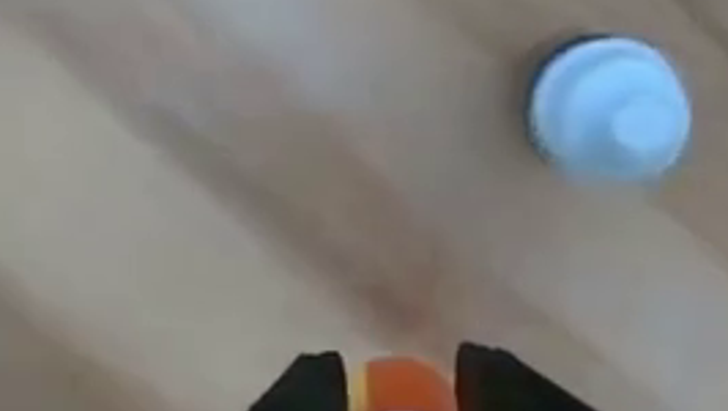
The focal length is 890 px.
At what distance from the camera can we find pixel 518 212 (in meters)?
0.14

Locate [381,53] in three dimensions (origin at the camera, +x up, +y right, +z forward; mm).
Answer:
(23, 3, 137)

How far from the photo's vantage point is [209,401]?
0.15m

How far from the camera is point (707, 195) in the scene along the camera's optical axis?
0.14 metres

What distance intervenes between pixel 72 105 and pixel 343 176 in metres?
0.05

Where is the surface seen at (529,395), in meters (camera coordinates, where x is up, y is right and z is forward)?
(-0.019, 0.017, 0.091)

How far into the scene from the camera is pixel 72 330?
15.1cm

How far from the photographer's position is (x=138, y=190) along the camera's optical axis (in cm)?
14.4

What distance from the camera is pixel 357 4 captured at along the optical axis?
0.14 meters

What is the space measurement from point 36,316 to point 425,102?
76 millimetres

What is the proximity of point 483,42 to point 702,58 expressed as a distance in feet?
0.10

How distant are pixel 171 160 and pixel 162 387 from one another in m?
0.04

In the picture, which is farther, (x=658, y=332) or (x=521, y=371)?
(x=658, y=332)

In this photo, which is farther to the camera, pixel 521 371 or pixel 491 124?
pixel 491 124

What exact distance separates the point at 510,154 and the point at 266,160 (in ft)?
0.12

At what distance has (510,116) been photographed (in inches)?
5.41

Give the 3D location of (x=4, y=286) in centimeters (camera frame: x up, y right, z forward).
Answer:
(-1.4, -6.3, 15.0)

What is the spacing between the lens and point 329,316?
14.6 cm

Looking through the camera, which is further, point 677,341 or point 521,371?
point 677,341

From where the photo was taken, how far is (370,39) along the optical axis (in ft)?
0.45

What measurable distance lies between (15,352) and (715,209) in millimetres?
118
